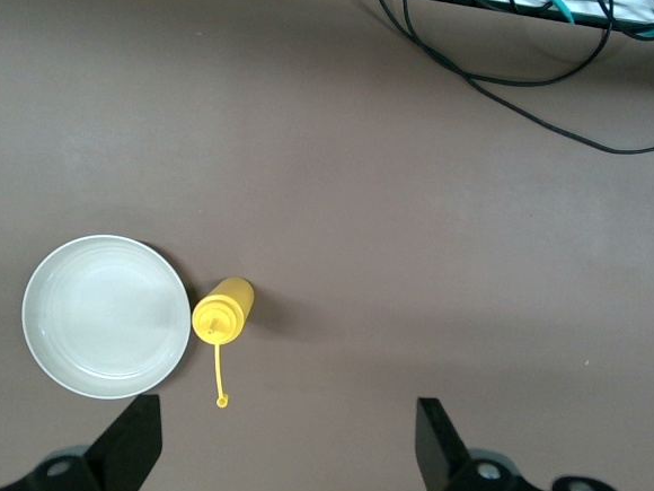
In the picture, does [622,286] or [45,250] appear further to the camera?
[622,286]

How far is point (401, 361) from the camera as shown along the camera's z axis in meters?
0.56

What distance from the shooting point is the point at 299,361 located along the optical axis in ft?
1.80

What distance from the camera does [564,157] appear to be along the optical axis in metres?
0.55

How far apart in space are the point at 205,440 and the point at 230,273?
218 millimetres

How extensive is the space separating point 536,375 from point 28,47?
0.75 meters

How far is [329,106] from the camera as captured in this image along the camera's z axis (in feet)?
1.76

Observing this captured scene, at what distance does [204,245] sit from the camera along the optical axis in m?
0.54

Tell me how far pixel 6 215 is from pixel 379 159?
0.46 m

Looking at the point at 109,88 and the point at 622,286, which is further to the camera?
the point at 622,286

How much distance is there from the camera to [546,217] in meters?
0.56

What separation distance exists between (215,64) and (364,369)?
41.9cm

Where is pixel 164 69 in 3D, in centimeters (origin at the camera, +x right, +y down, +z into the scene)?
(-19.7, -21.3, 52.3)

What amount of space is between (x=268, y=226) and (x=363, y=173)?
0.13 m

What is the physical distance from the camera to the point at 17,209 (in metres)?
0.52

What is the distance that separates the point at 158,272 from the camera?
0.53 metres

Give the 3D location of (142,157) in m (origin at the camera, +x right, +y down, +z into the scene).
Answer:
(-0.225, -0.107, 0.527)

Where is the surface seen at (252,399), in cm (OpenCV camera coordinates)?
(-9.5, 19.5, 55.1)

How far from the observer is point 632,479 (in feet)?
1.91

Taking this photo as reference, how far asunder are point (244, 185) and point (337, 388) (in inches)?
11.07
